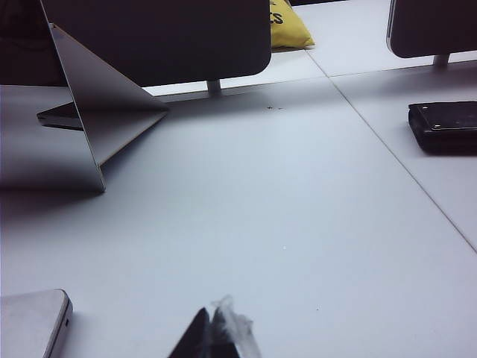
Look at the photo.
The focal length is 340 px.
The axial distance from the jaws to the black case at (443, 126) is 29.7 cm.
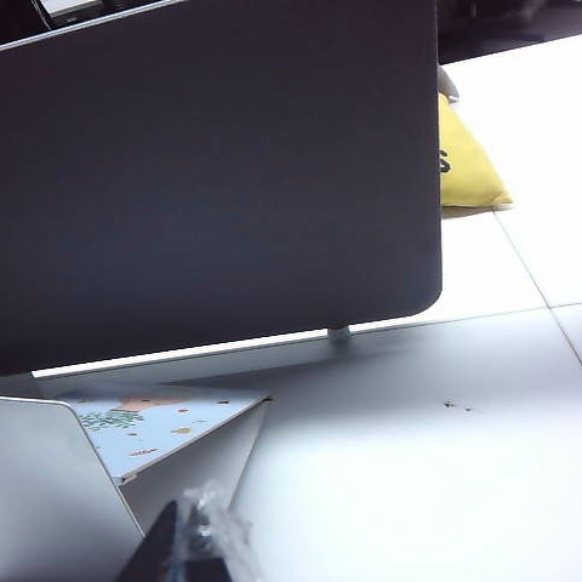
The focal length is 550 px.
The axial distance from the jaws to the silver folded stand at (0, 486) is 16.3 cm.
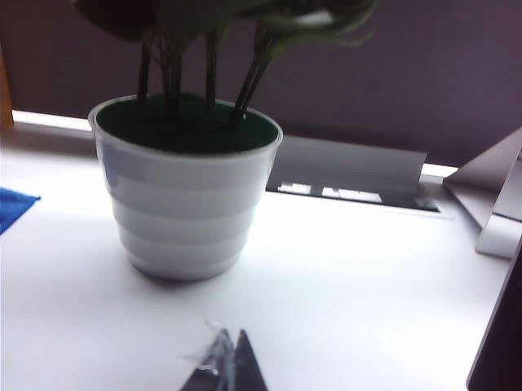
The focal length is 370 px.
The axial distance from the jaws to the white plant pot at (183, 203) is 18.3 cm.
